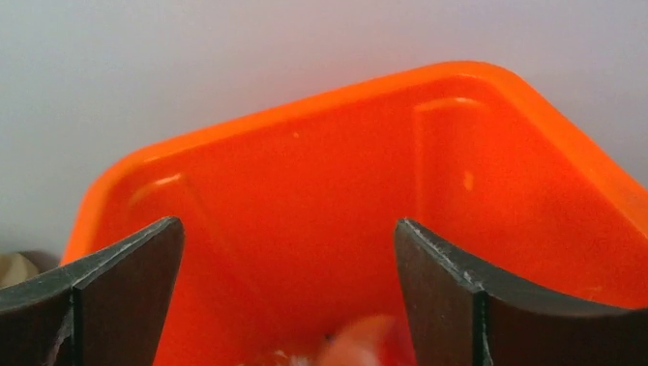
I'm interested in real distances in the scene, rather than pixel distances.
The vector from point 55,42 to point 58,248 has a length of 12.3 inches.
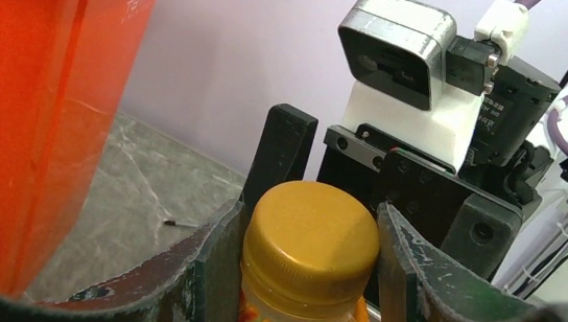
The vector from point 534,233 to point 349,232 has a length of 31.9 inches.
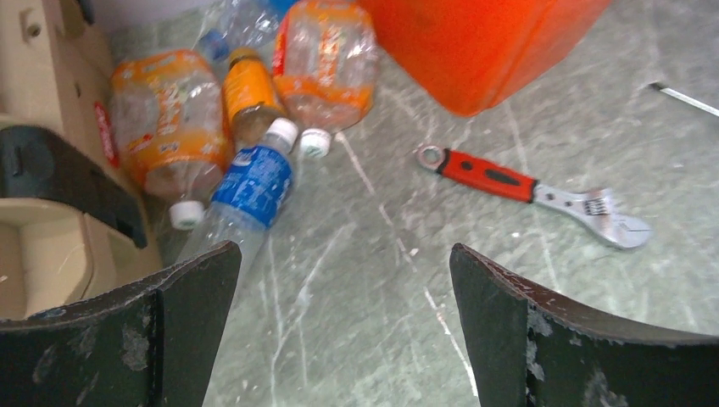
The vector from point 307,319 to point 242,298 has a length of 2.7 inches.
